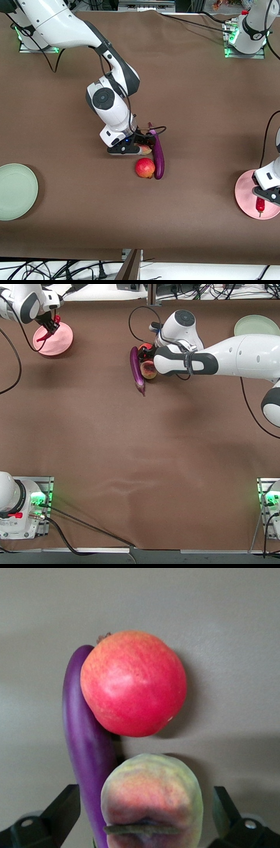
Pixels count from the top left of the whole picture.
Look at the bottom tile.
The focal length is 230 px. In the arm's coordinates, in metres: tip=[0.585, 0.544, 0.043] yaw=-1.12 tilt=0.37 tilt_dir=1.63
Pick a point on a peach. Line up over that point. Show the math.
Peach: at (150, 792)
Where the gripper would land: (148, 791)
Gap right in the image ≈ 0.007 m
Gap up in the image ≈ 0.003 m
Image right, in the arm's axes = (cos(yaw), sin(yaw)) = (cos(-1.12), sin(-1.12)) = (0.436, -0.900)
Image up, in the arm's axes = (-sin(yaw), cos(yaw)) = (0.900, 0.436)
Move = gap right * image right + gap up * image up = 0.007 * (0.436, -0.900) + 0.003 * (0.900, 0.436) = (0.006, -0.005) m
Goal = tip + move = (0.585, 0.544) + (0.006, -0.005) = (0.591, 0.539) m
Distance to move = sqrt(0.006^2 + (-0.005)^2) = 0.008 m
Already lined up (within 0.02 m)? 0.008 < 0.02, so yes
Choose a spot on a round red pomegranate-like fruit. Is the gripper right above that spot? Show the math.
Round red pomegranate-like fruit: at (133, 683)
Where the gripper would land: (148, 791)
Gap right in the image ≈ 0.002 m
Gap up in the image ≈ 0.076 m
Image right, in the arm's axes = (cos(yaw), sin(yaw)) = (cos(-1.12), sin(-1.12)) = (0.436, -0.900)
Image up, in the arm's axes = (-sin(yaw), cos(yaw)) = (0.900, 0.436)
Move = gap right * image right + gap up * image up = 0.002 * (0.436, -0.900) + 0.076 * (0.900, 0.436) = (0.069, 0.031) m
Goal = tip + move = (0.585, 0.544) + (0.069, 0.031) = (0.654, 0.575) m
Distance to move = sqrt(0.069^2 + 0.031^2) = 0.076 m
Lined up (within 0.02 m)? 0.076 >= 0.02, so no
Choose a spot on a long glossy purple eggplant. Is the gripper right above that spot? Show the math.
Long glossy purple eggplant: at (85, 743)
Where the gripper would land: (148, 791)
Gap right in the image ≈ -0.053 m
Gap up in the image ≈ 0.033 m
Image right, in the arm's axes = (cos(yaw), sin(yaw)) = (cos(-1.12), sin(-1.12)) = (0.436, -0.900)
Image up, in the arm's axes = (-sin(yaw), cos(yaw)) = (0.900, 0.436)
Move = gap right * image right + gap up * image up = -0.053 * (0.436, -0.900) + 0.033 * (0.900, 0.436) = (0.007, 0.062) m
Goal = tip + move = (0.585, 0.544) + (0.007, 0.062) = (0.592, 0.606) m
Distance to move = sqrt(0.007^2 + 0.062^2) = 0.062 m
Lined up (within 0.02 m)? 0.062 >= 0.02, so no
